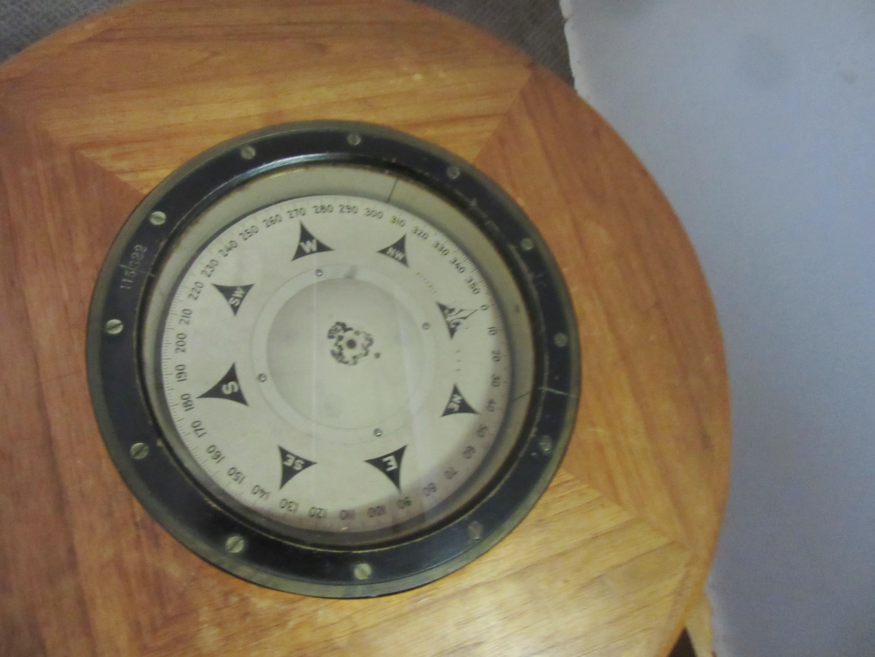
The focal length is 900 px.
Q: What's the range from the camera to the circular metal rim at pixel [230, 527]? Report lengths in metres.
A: 0.372 m.
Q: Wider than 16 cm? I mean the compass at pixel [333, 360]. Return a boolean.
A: True
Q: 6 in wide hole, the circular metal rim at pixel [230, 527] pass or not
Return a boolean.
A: False
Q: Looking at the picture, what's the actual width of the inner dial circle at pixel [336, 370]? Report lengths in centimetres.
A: 18.0 cm.
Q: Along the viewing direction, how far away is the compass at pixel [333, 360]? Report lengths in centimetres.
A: 42.6 cm.
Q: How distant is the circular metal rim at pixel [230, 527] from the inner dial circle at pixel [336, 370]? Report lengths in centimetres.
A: 9.0 cm.
